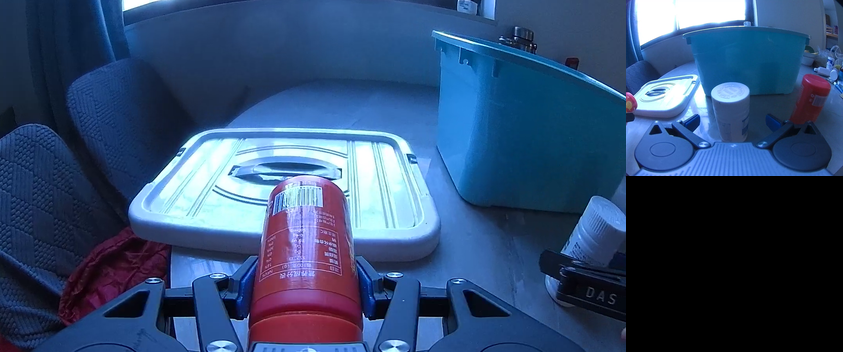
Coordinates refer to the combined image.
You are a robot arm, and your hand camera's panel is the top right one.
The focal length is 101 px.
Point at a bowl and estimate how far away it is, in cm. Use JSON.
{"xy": [807, 58], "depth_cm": 47.0}
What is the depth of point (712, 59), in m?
0.207
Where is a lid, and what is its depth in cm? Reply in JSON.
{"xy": [666, 94], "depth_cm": 26.6}
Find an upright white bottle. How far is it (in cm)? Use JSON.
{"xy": [730, 105], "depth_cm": 10.4}
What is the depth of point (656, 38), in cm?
70.4
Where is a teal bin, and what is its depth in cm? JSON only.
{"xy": [748, 60], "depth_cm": 20.5}
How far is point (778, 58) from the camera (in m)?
0.199
